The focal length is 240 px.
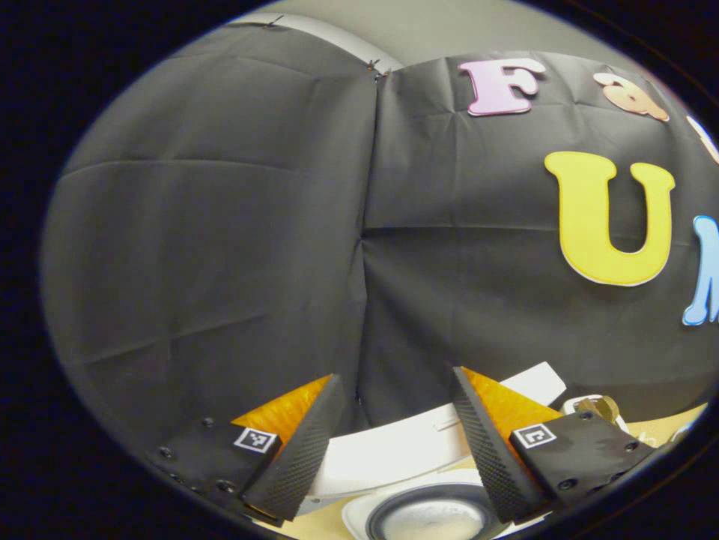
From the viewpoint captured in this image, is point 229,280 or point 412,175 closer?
point 229,280

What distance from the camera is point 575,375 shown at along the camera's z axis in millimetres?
330

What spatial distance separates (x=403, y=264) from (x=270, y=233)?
14.41 inches

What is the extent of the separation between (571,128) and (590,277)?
0.417 metres

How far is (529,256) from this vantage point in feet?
1.401

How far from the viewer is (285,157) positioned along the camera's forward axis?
1.719 ft

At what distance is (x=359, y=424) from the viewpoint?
2.475ft

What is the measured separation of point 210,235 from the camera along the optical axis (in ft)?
1.392

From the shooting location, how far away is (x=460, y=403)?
113mm

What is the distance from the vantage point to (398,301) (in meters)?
0.666

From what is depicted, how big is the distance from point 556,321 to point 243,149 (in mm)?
833

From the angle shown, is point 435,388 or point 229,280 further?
point 435,388

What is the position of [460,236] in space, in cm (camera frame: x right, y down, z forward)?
(24.6, -9.4, 54.1)

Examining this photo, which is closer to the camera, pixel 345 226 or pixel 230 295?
pixel 230 295

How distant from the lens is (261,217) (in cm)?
50.6

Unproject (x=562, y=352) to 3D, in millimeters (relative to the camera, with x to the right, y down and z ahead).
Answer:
(448, 218, 364)

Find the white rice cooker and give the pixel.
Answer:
(395, 457)

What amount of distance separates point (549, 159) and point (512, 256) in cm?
28.8
